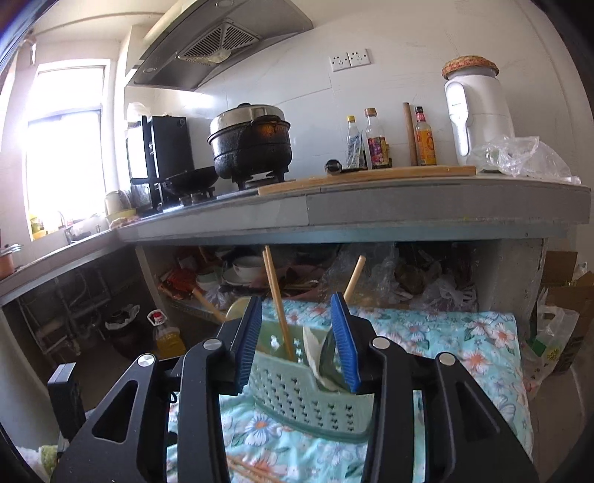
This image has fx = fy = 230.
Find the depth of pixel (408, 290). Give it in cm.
63.5cm.

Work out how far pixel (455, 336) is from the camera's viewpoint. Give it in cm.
32.6cm.

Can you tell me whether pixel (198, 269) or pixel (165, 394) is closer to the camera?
Pixel (165, 394).

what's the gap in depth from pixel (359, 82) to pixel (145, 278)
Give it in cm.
29.8cm.

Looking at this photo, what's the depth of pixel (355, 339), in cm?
8.3cm.

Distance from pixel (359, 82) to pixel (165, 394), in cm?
104.5cm.

